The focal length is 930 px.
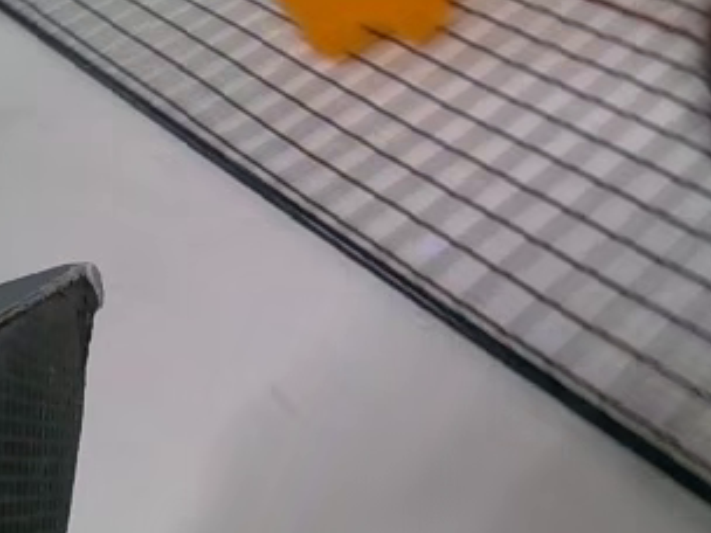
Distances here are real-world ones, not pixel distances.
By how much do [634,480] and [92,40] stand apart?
21.7 cm

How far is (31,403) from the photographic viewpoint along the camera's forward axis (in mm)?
81

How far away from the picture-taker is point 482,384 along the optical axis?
0.181 metres

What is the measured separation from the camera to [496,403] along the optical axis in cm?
17.8

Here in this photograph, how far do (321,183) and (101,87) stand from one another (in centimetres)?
8.8

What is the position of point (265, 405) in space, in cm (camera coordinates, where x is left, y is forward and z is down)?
(1.8, 18.5, 2.8)

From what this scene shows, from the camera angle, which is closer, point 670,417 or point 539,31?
point 670,417

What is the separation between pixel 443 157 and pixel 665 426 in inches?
3.55

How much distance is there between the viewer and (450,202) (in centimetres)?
21.9

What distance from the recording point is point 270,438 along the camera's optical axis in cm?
17.9

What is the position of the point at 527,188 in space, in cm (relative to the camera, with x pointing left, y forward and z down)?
(-4.0, 21.9, -1.9)

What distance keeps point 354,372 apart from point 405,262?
3.1cm

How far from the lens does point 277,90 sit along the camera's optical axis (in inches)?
10.25

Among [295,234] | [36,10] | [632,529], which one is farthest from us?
[36,10]

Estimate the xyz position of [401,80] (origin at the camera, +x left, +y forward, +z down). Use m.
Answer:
(-0.012, 0.255, -0.052)

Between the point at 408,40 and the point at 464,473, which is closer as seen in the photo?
the point at 464,473

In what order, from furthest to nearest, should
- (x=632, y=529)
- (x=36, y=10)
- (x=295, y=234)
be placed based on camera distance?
(x=36, y=10) → (x=295, y=234) → (x=632, y=529)

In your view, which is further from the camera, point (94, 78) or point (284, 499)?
point (94, 78)

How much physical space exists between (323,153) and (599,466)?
11.0 centimetres

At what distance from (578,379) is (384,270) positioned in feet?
0.164

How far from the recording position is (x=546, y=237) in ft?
0.678

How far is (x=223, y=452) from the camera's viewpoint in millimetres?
179

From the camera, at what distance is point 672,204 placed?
8.20 inches
